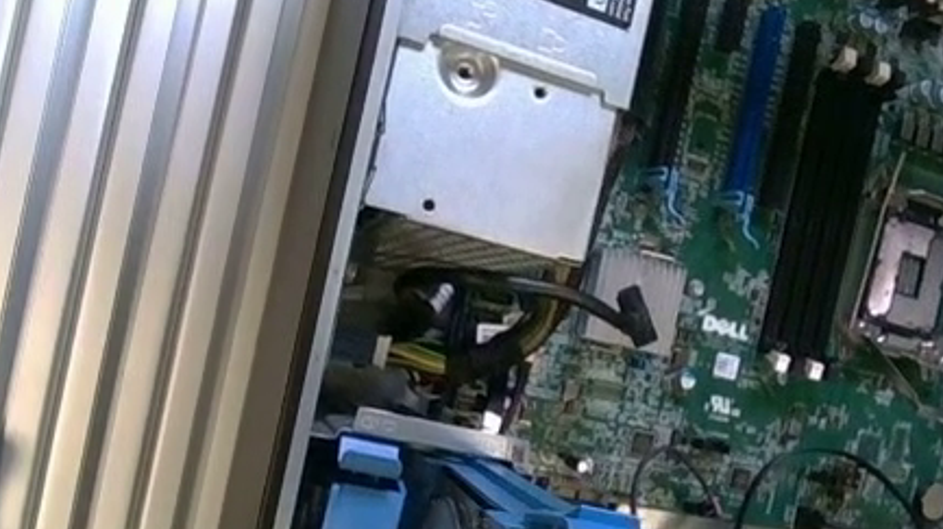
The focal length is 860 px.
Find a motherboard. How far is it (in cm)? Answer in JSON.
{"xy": [798, 218], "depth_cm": 42.5}
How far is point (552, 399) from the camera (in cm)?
40.1
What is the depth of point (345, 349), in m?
0.246
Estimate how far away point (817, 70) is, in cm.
42.1
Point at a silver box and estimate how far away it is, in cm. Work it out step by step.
Location: (512, 81)
Endpoints: (404, 15), (636, 64)
Span in the image = sqrt((636 - 404)**2 + (64 - 15)**2) = 237 px
True span ~ 6.5 cm
Depth = focal length * true span / span in the image = 860 * 6.5 / 237 = 23.6 cm
